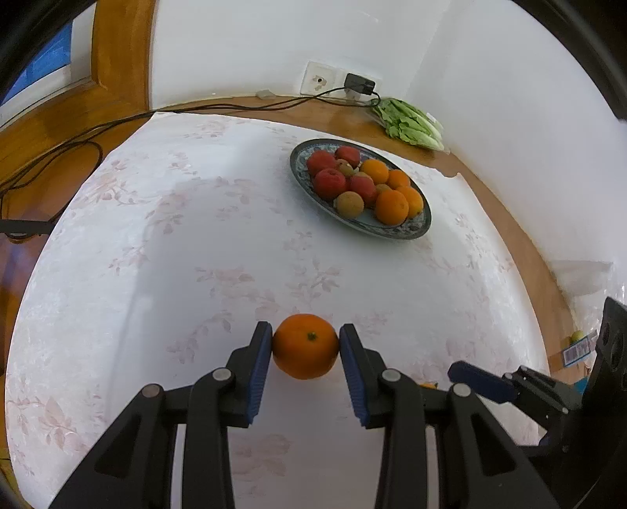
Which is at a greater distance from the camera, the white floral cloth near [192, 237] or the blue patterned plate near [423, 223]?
The blue patterned plate.
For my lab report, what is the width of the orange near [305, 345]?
3.3 centimetres.
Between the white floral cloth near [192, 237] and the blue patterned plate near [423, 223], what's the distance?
23.3 centimetres.
